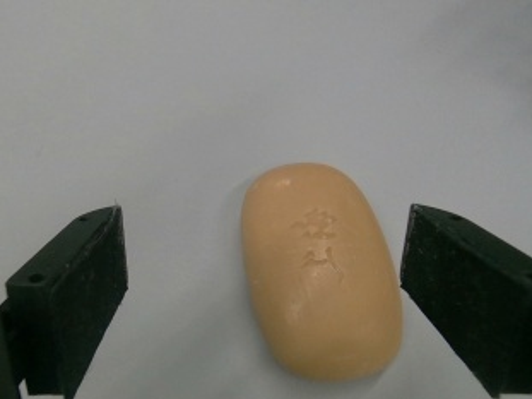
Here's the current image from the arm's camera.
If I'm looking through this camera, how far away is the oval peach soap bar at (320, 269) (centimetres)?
13.7 centimetres.
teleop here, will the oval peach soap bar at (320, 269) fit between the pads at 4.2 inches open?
Yes.
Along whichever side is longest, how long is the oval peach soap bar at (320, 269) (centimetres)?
8.7 centimetres.
